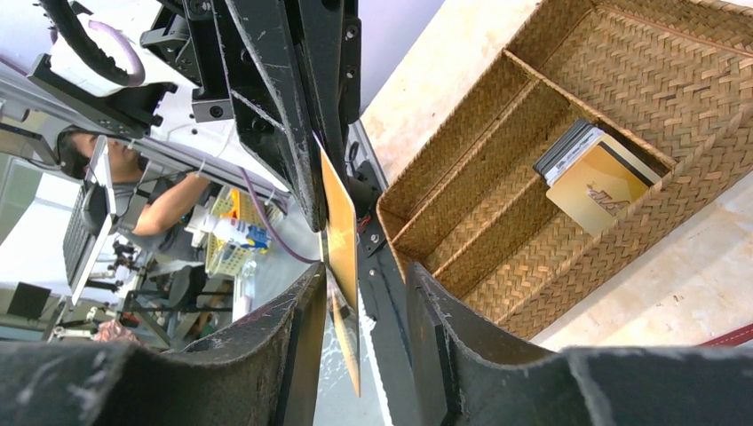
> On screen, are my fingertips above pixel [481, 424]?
yes
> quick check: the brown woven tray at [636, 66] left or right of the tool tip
right
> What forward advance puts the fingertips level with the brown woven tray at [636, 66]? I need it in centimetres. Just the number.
26.3
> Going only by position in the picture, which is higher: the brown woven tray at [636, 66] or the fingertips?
the brown woven tray at [636, 66]
